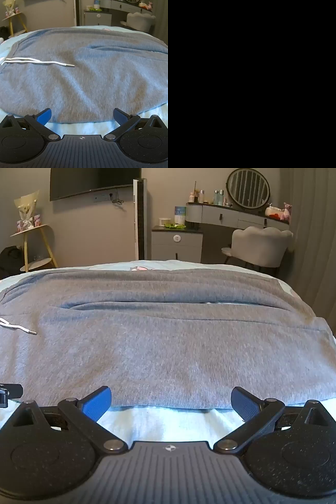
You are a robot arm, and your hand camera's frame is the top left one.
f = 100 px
(1) Quick one: depth of the point at column 3, row 91 in cm? No need to be exact. Spell it out.
Solution: Twenty-two centimetres
(2) whether the point at column 129, row 22 is farther from the viewer than the point at column 117, row 30
Write 1 for yes and 0 for no.
Solution: 1
(3) Report the depth value at the point at column 73, row 36. (Unit: cm) No need to be exact. Spell it out.
Solution: Thirty-nine centimetres
(4) the camera and the point at column 115, row 14 less than 200 centimetres apart? Write 1 for yes and 0 for no.
Solution: 1
(5) Now find how far the point at column 3, row 91 is from the point at column 117, row 30. (Unit: cm) No need to be exact. Spell it out.
Solution: Sixty-seven centimetres
